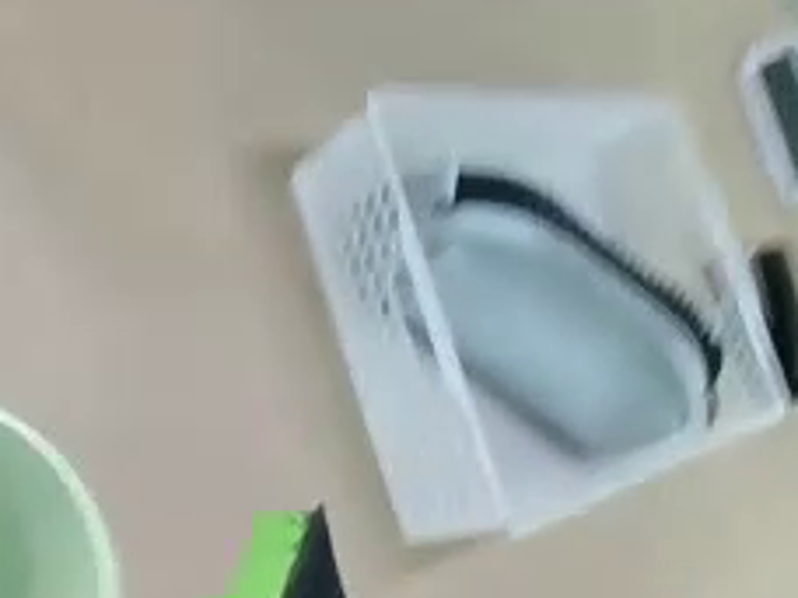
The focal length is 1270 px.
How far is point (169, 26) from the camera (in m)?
0.590
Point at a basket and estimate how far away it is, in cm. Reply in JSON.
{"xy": [467, 470], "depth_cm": 55.1}
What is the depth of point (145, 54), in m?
0.572
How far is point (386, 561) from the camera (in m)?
0.565
